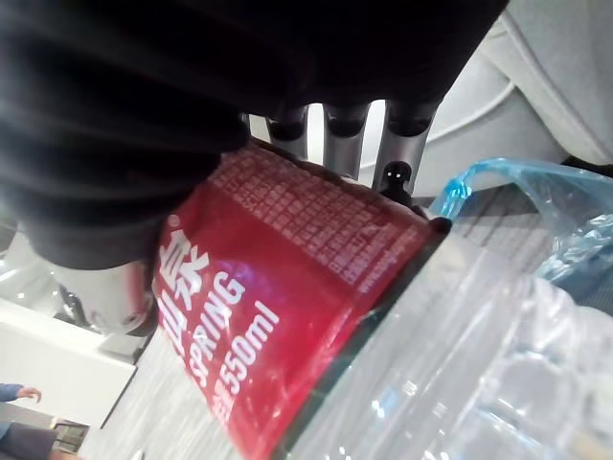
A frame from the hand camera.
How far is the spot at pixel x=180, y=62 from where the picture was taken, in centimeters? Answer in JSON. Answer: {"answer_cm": 4.3}
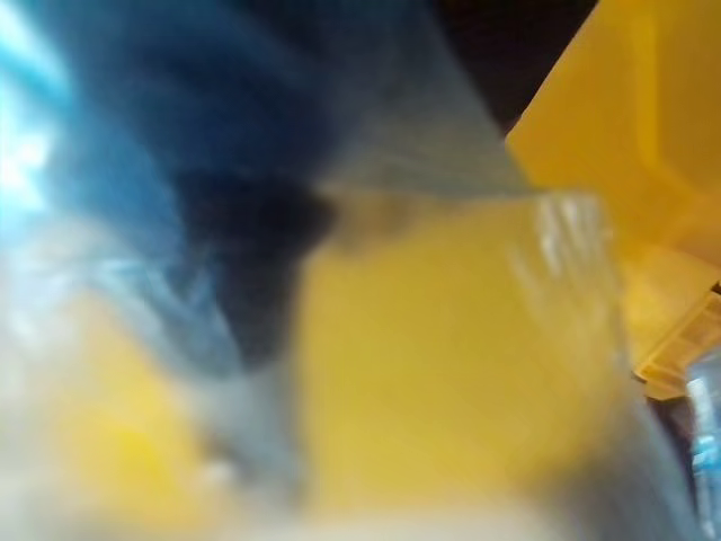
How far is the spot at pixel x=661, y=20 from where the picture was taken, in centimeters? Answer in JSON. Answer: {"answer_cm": 20.4}
